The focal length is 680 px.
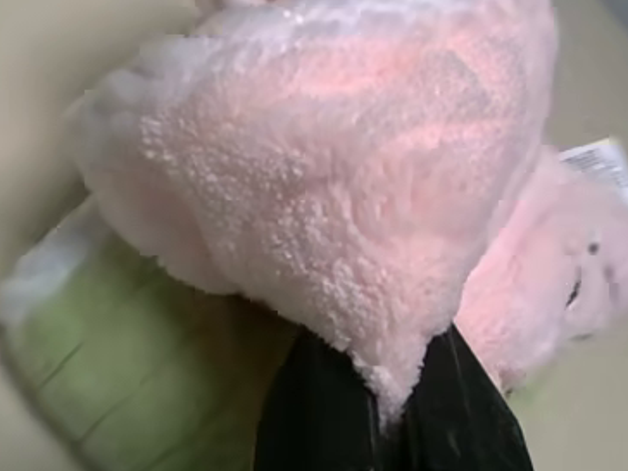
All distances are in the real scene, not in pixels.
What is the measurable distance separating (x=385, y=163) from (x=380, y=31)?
0.065ft

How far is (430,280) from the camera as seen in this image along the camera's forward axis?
9.4 centimetres

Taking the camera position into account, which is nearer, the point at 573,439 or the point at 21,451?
the point at 21,451

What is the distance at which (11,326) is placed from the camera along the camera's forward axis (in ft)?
0.460

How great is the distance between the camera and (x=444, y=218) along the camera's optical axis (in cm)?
9.7

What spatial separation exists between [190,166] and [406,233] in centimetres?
3.1

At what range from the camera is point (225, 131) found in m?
0.093

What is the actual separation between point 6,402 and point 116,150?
0.081 meters

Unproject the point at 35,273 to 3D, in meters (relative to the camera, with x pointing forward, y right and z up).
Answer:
(0.142, -0.059, -0.008)

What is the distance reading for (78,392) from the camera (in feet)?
0.458

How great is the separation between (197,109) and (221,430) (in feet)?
0.252

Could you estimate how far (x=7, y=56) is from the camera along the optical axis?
20.4 cm

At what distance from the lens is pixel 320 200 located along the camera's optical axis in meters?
0.093

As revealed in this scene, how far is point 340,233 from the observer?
9.2cm

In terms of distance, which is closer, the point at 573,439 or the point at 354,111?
the point at 354,111

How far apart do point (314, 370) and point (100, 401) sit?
70mm

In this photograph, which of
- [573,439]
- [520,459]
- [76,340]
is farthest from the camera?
[573,439]

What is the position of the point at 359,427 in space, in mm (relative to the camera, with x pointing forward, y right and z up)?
(80, 5, -23)

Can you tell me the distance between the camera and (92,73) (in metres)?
0.224

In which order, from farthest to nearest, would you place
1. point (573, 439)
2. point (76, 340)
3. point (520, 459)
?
point (573, 439) → point (76, 340) → point (520, 459)

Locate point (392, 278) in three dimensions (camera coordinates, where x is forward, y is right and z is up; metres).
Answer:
(0.091, 0.010, -0.006)

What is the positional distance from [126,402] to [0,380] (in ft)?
0.109
